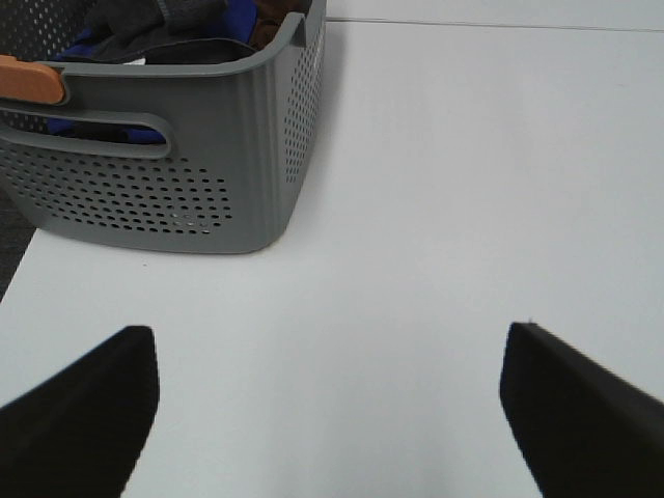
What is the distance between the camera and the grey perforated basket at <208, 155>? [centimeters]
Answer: 34.1 centimeters.
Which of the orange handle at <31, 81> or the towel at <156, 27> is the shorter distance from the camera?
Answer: The orange handle.
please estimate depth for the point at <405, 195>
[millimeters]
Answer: 492 millimeters.
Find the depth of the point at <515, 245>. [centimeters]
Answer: 45.6 centimeters.
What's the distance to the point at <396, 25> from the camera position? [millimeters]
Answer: 685 millimeters.
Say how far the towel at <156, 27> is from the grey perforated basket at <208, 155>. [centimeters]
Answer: 21.0 centimeters.
